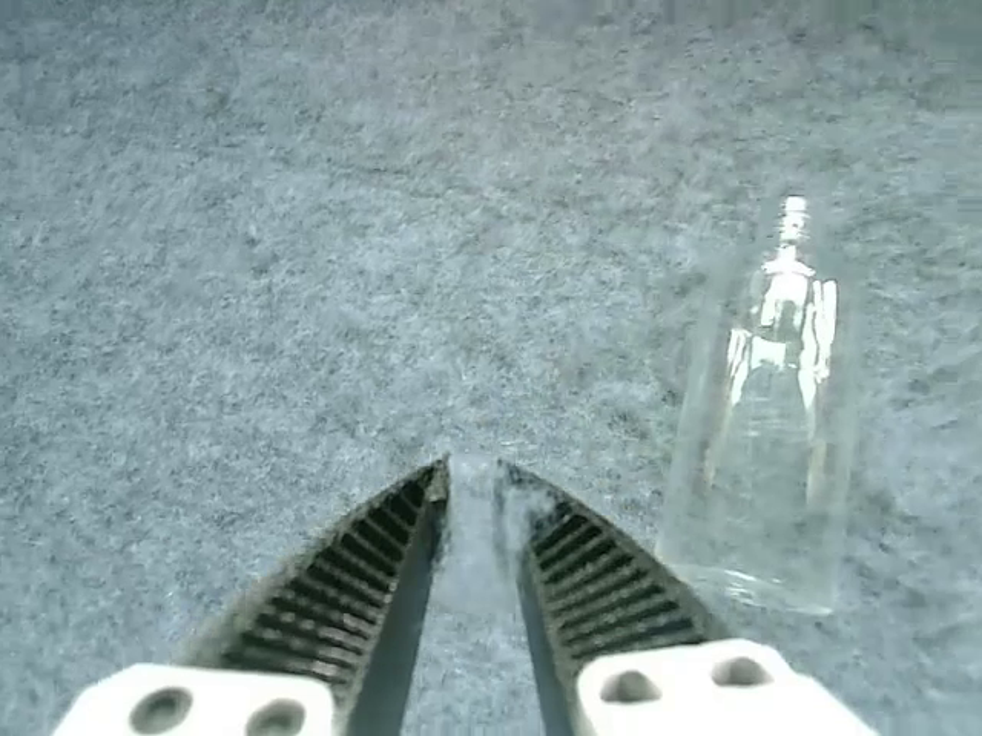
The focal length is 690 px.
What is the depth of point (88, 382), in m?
0.24
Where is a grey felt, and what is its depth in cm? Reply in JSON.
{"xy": [326, 246], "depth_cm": 25.0}
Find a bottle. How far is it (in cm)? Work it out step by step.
Location: (761, 456)
Opposite edges: (742, 601), (800, 197)
Span in pixels = √((800 - 742)² + (601 - 197)²) = 408 px
Actual span ≈ 12.9 cm
Depth = focal length · actual span / span in pixels = 690 · 12.9 / 408 = 21.8 cm
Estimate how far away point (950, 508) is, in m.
0.19
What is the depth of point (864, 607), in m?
0.18
